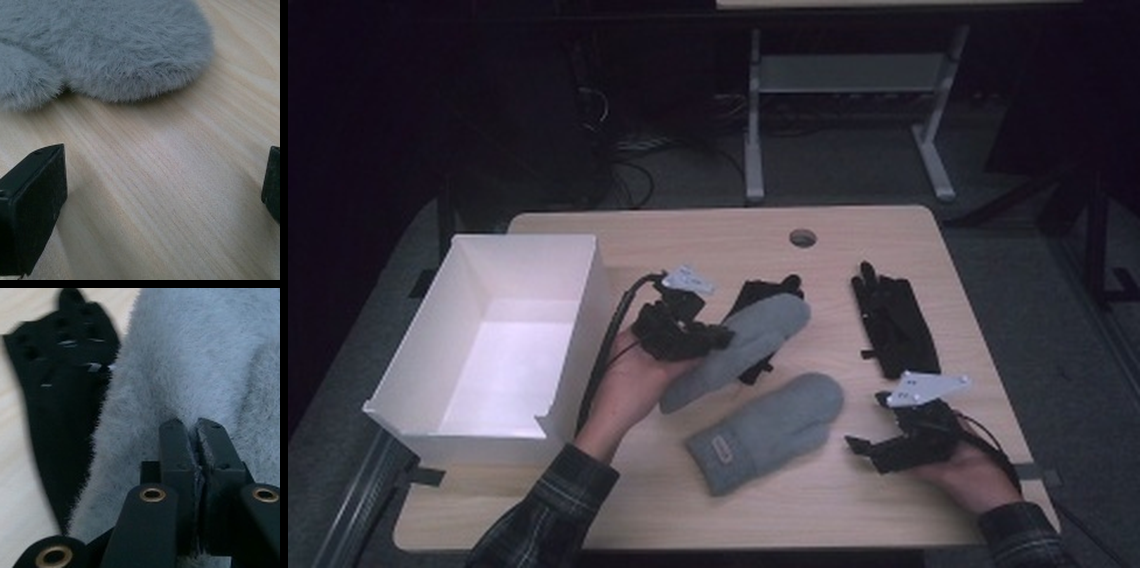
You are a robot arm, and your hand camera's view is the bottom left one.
When you look at this photo, can you tell me which of the two, the fluffy fabric at pixel column 217, row 360 or point column 165, row 460, is positioned farther away from the camera that took it? Use a full sentence.
Answer:
Between point column 165, row 460 and the fluffy fabric at pixel column 217, row 360, the one that lies farther from the camera is the fluffy fabric at pixel column 217, row 360.
What distance separates point column 168, row 340 from the fluffy fabric at pixel column 217, row 360, in meters? A rough figure will do. Use a full sentence.
Answer:
The distance from point column 168, row 340 to the fluffy fabric at pixel column 217, row 360 is 0.02m.
What is the true 3D distance from point column 201, row 443 to point column 234, row 407, in meters? A rough figure will do. Use a full sentence.
Answer:
The actual distance between point column 201, row 443 and point column 234, row 407 is close to 0.03m.
Camera distance of point column 201, row 443, in meters? A rough figure will do. Use a full sentence.
Answer:
From the viewpoint of this photo, point column 201, row 443 is 0.10m away.
Is point column 116, row 431 at less than 0.2m from the camera? Return a boolean.
Answer:
true
